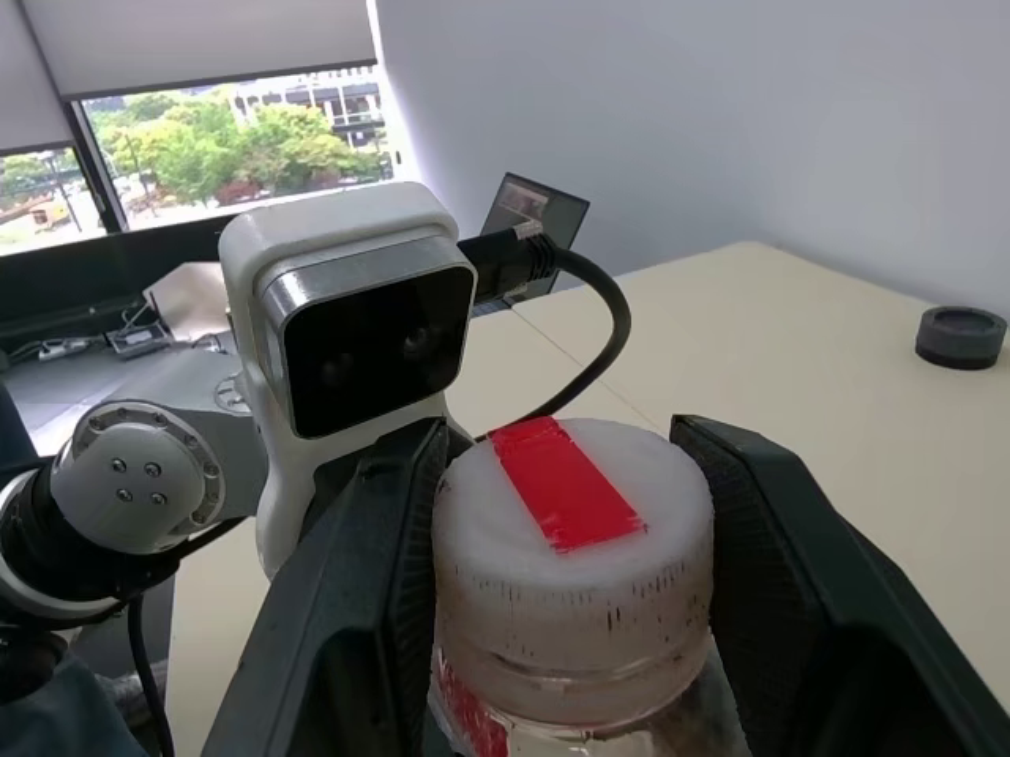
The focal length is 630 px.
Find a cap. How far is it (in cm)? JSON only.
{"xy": [564, 552], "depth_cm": 7.2}
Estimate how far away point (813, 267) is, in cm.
71.4
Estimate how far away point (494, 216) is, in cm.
93.8
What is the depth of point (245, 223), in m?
0.115
